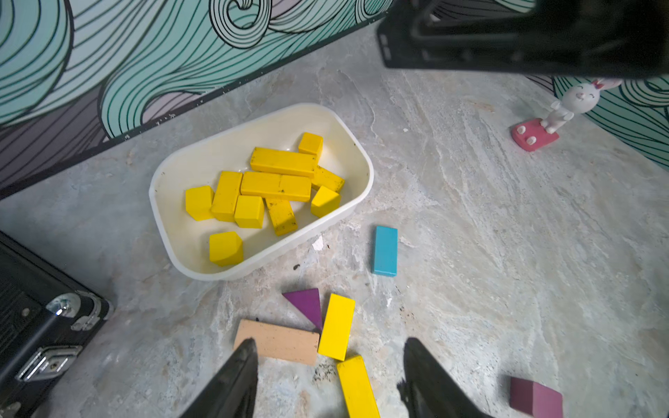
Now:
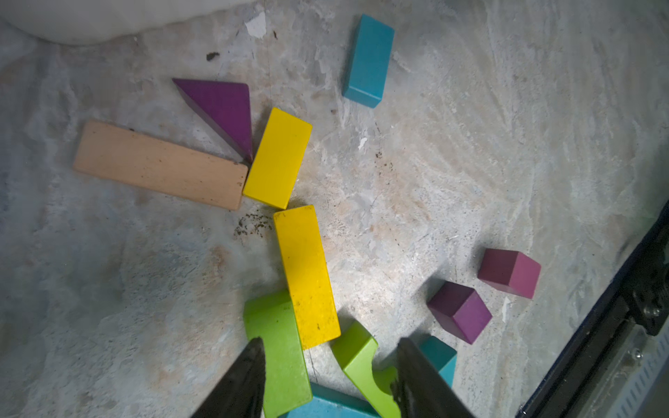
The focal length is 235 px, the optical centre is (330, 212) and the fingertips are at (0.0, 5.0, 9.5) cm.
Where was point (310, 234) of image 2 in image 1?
[362, 378]
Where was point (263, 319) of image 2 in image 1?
out of view
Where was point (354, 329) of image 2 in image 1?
out of view
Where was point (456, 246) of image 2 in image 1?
[481, 377]
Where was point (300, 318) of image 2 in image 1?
out of view
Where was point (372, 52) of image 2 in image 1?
[386, 243]
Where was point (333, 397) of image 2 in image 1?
out of view
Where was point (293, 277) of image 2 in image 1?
[353, 413]
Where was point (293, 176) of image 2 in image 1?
[347, 335]
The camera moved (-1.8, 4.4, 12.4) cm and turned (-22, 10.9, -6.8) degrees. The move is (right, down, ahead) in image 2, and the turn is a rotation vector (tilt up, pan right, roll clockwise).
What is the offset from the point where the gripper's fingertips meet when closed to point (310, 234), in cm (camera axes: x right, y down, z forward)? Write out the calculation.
In image 1: (362, 378)
Lens distortion: small, but non-square pixels can throw off triangulation
Estimated depth ≈ 16.4 cm
Right of the camera = (x - centre x) · depth / focal length = (310 - 330) · 16.4 / 235 = -1.4 cm
Down from the camera = (y - centre y) · depth / focal length = (234 - 212) · 16.4 / 235 = 1.5 cm
Offset = (right, down, depth) - fingertips = (-1.4, 1.5, 16.4) - (0.0, 5.0, 9.5) = (-1.4, -3.5, 6.9) cm
Would closing now pinch that exact spot? no
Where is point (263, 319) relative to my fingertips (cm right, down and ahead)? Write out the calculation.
In image 1: out of view, so can't triangulate
Estimated depth ≈ 13.9 cm
Right of the camera ≈ -4.0 cm
Down from the camera ≈ 5.9 cm
Offset = (right, down, depth) - fingertips = (-4.0, 5.9, 13.9) - (0.0, 5.0, 9.5) = (-4.0, 0.9, 4.4) cm
Would closing now pinch that exact spot? no
